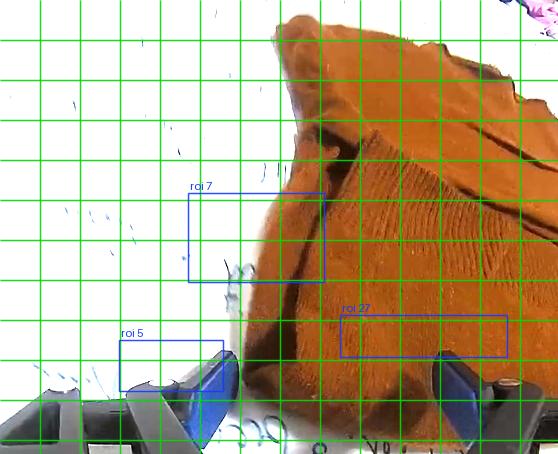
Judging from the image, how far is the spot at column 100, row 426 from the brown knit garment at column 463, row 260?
19.3 cm
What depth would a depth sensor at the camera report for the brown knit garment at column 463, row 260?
22.4 cm
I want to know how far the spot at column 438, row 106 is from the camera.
32.1 cm
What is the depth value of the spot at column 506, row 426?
7.1 cm
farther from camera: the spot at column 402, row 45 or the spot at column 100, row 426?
the spot at column 402, row 45
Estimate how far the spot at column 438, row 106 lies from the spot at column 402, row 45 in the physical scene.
9.4 cm
